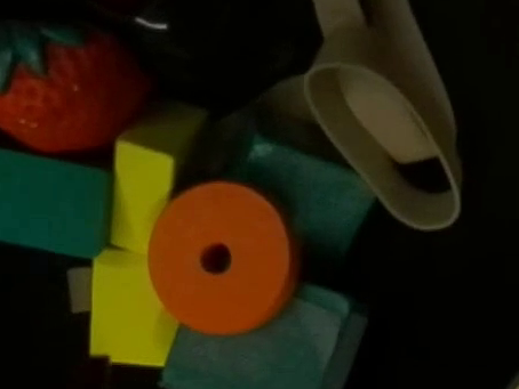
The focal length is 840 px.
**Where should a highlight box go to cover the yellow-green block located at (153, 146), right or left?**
Left.

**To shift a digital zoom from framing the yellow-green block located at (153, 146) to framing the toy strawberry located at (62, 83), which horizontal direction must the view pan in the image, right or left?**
Left.

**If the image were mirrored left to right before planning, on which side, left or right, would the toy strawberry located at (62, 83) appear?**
Right.

